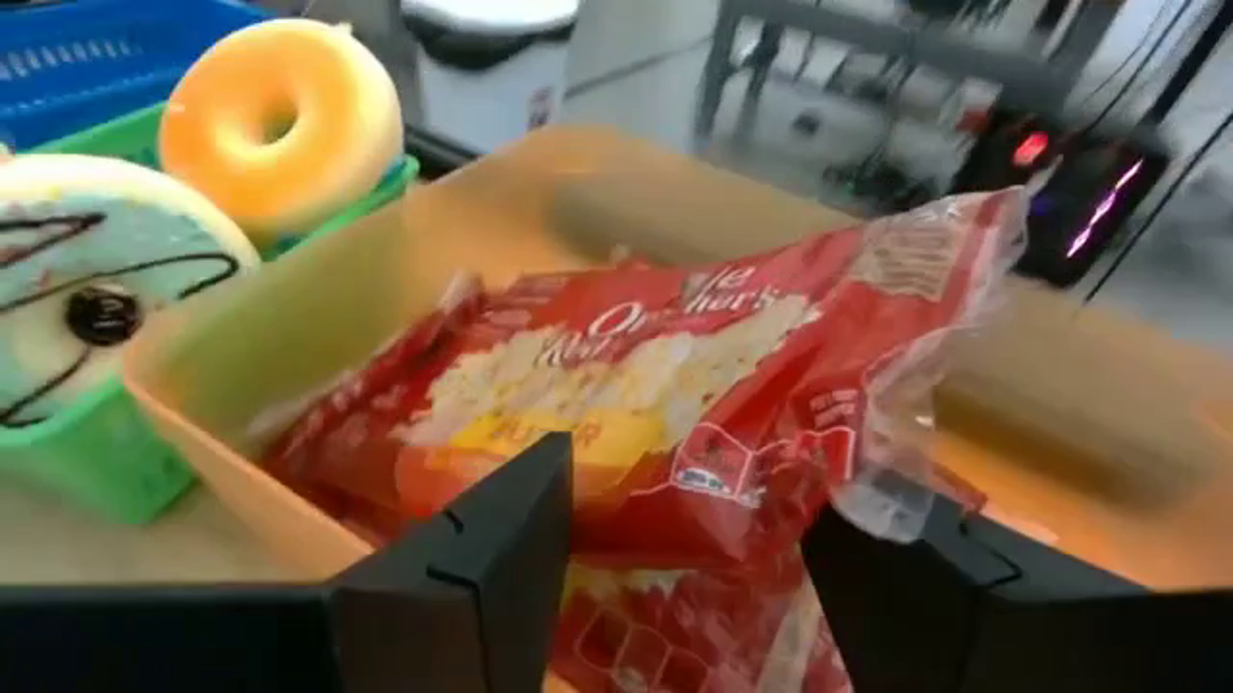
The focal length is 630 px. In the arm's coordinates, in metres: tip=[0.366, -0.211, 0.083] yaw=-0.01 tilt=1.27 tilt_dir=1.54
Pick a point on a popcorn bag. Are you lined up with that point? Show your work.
Popcorn bag: pixel (655, 416)
Where the gripper would land, going straight down: (680, 456)
Error right in the picture ≈ -0.005 m
Error up in the picture ≈ 0.003 m
Picture right, in the arm's axes = (cos(yaw), sin(yaw)) = (cos(-0.01), sin(-0.01)) = (1.000, -0.010)
Picture up, in the arm's axes = (-sin(yaw), cos(yaw)) = (0.010, 1.000)
Move = error right × picture right + error up × picture up = -0.005 × (1.000, -0.010) + 0.003 × (0.010, 1.000) = (-0.005, 0.003) m
Target = tip + move = (0.366, -0.211) + (-0.005, 0.003) = (0.361, -0.208) m
Distance to move = √((-0.005)² + 0.003²) = 0.006 m
Lined up (within 0.02 m)? 0.006 < 0.02, so yes
